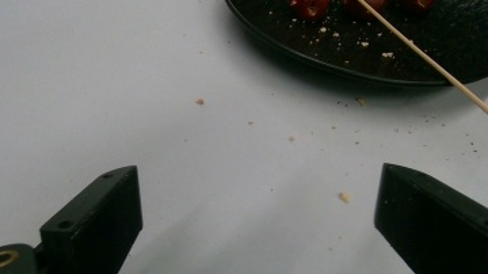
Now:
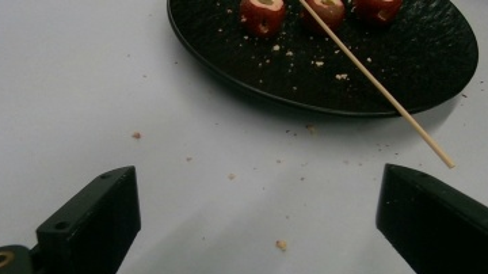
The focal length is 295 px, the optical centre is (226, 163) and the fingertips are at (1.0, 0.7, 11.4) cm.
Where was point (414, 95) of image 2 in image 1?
[460, 70]
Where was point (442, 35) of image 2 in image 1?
[481, 20]
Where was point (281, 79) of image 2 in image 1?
[332, 54]
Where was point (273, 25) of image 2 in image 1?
[320, 7]
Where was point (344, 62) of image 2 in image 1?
[388, 44]
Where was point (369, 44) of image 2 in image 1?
[409, 28]
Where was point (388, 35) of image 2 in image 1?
[427, 21]
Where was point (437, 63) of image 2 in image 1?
[478, 44]
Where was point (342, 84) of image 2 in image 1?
[389, 61]
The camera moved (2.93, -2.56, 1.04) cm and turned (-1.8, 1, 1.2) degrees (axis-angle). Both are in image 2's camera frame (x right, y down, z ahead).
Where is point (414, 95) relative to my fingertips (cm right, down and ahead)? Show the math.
Match in image 1: (460, 70)
Lens distortion: small
Corrected for the turn = (460, 70) rotated by (1.8, -1, -1.2) degrees = (452, 56)
Shift in y = 56 − 95 = -39 px
Pixels from centre = 56 − 163 = -107 px
Depth = (focal length × move down − pixels from centre × move ahead) ÷ shift = (295 × (-2.56) − (-107) × 1.04) ÷ (-39) = (-755.2 − (-111.28)) ÷ (-39) = -643.92 ÷ (-39) = 16.5 cm
Right of the camera = (x − centre x) × depth ÷ focal length = (414 − 226) × 16.5 ÷ 295 = 10.5 cm
Down from the camera = (y − centre y) × depth ÷ focal length = (95 − 163) × 16.5 ÷ 295 = -3.8 cm
From the fingertips = (right, down, depth) − fingertips = (10.5, -3.8, 16.5) − (1.0, 0.7, 11.4) = (9.5, -4.5, 5.1) cm
Would the fingertips close on that exact spot? no
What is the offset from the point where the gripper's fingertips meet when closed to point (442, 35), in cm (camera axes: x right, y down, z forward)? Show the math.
Match in image 1: (481, 20)
Lens distortion: small
Corrected for the turn = (481, 20) rotated by (1.8, -1, -1.2) degrees = (473, 5)
Shift in x = 473 − 442 = 31 px
Pixels from centre = 473 − 226 = 247 px
Depth = (focal length × move right − pixels from centre × move ahead) ÷ shift = (295 × 2.93 − 247 × 1.04) ÷ 31 = (864.35 − 256.88) ÷ 31 = 607.47 ÷ 31 = 19.6 cm
Right of the camera = (x − centre x) × depth ÷ focal length = (442 − 226) × 19.6 ÷ 295 = 14.4 cm
Down from the camera = (y − centre y) × depth ÷ focal length = (35 − 163) × 19.6 ÷ 295 = -8.5 cm
From the fingertips = (right, down, depth) − fingertips = (14.4, -8.5, 19.6) − (1.0, 0.7, 11.4) = (13.4, -9.2, 8.2) cm
Would the fingertips close on that exact spot? no
